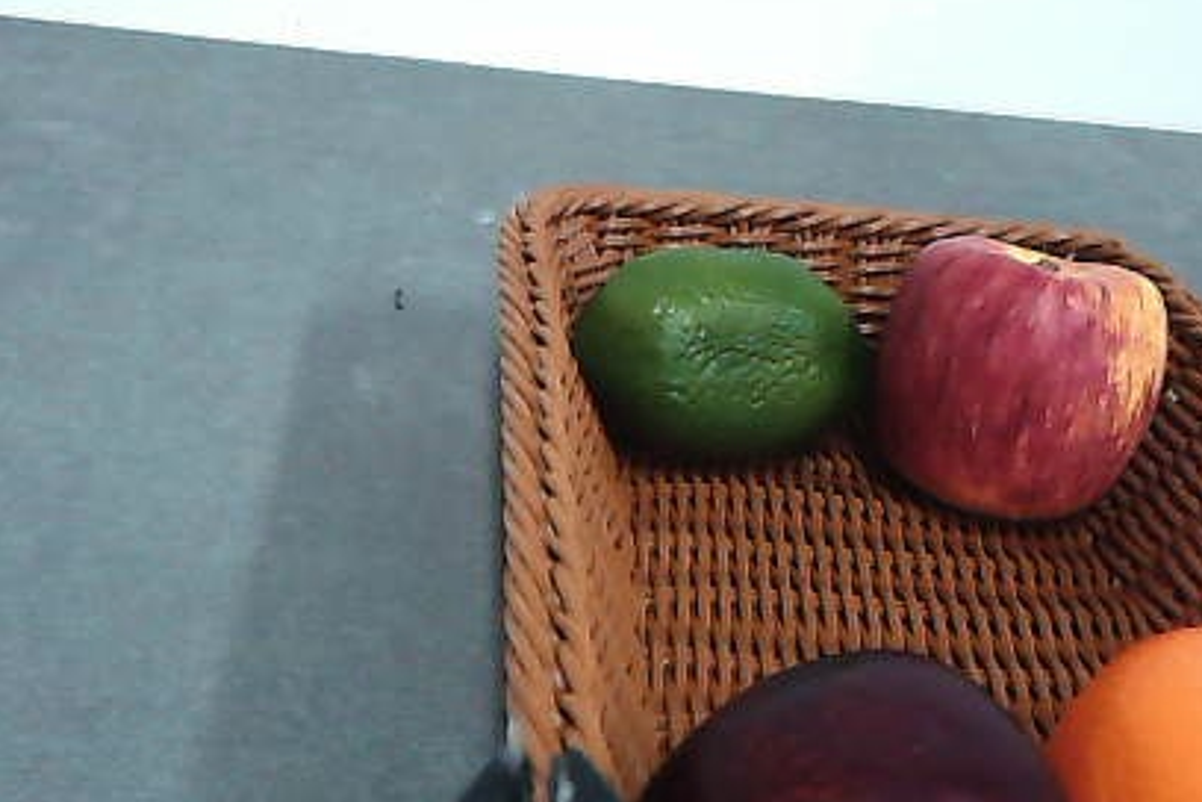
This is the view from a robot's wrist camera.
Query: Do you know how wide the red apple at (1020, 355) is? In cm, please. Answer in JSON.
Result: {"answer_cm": 6.7}
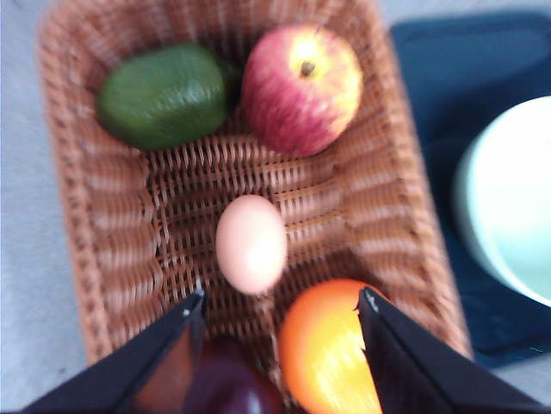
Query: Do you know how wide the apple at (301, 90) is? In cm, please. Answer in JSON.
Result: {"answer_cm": 6.8}
